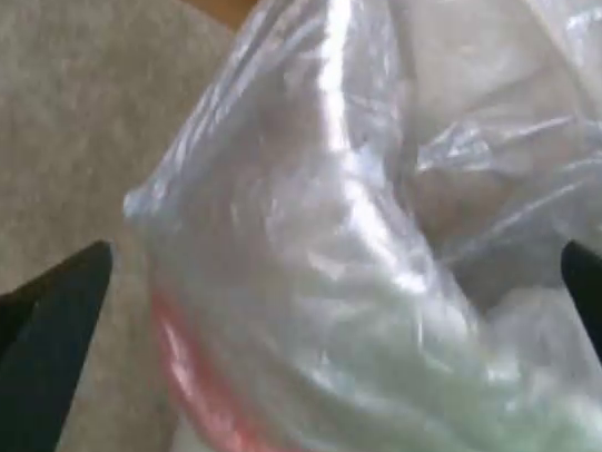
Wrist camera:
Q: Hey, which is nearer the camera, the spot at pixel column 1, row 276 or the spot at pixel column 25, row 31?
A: The spot at pixel column 1, row 276 sits closer.
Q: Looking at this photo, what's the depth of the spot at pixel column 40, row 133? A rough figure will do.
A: I'd say 40 cm.
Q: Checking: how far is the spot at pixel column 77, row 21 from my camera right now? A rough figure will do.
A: It's roughly 45 cm from the lens.
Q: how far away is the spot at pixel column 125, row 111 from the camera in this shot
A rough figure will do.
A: Depth: 44 cm.
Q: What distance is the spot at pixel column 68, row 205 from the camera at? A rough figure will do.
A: 39 cm or so.
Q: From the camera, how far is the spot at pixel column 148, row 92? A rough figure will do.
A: 45 cm or so.
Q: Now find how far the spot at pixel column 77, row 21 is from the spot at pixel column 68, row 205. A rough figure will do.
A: Somewhere around 13 cm.
